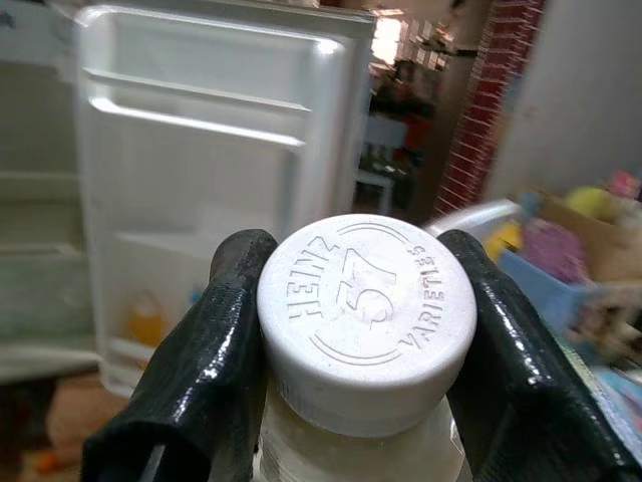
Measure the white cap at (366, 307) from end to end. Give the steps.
True size ≈ 4.1 cm
Endpoints: (346, 215), (395, 432)
Size in the image = √((395 - 346)² + (432 - 215)²) = 222 px
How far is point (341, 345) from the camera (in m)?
0.06
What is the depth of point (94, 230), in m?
0.63
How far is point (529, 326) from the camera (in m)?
0.06
